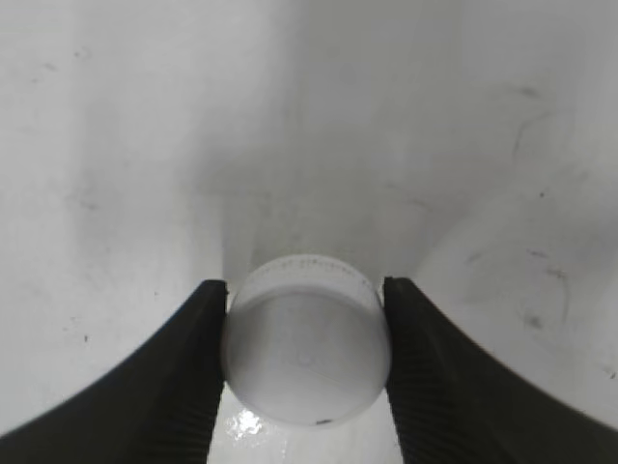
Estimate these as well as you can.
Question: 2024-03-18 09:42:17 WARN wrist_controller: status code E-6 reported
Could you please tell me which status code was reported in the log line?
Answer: E-6

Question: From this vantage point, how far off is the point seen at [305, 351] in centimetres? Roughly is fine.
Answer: 10

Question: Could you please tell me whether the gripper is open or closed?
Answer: Partly open, around a round object

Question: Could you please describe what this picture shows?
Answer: Two dark gripper fingers are on either side of a round, pale grey or white object, above a scuffed light grey surface.

